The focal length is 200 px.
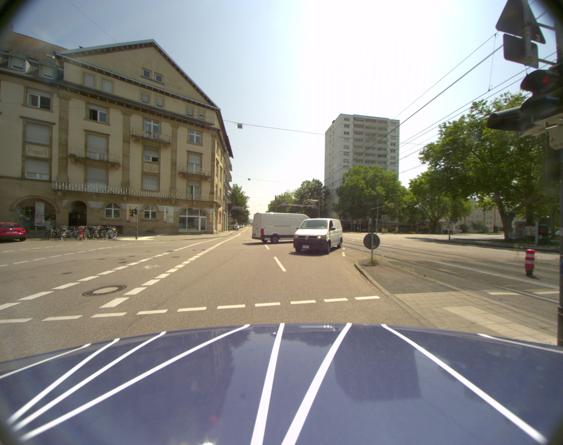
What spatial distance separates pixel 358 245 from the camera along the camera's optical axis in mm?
16742

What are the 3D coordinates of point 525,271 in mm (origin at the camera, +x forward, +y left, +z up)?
(6159, -7559, -1438)

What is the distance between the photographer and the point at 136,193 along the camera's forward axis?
24.0 meters

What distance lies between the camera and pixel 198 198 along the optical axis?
27563mm

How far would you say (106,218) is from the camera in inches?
892

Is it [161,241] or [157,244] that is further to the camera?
[161,241]

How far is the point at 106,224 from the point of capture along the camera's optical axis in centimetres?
2249

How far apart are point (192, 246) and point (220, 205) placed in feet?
57.8

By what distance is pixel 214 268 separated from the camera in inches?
298

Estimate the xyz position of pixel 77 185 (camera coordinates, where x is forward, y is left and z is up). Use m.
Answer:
(21.14, 21.93, 4.13)

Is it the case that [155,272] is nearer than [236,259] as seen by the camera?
Yes

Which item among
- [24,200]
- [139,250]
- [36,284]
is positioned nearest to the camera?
[36,284]

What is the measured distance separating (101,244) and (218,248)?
10.5 metres

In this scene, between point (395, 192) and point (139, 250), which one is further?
point (395, 192)

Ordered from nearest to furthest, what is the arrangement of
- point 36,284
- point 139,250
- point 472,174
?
1. point 36,284
2. point 139,250
3. point 472,174

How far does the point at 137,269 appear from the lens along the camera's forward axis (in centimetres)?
746

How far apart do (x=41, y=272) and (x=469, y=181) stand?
43807 millimetres

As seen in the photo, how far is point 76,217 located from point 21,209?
397cm

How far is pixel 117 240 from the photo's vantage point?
18.8m

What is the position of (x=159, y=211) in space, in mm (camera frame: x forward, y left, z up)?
(25302, 15698, 1687)

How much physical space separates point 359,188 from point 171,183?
1909 inches

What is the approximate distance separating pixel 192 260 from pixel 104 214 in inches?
822

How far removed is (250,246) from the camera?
48.8 ft
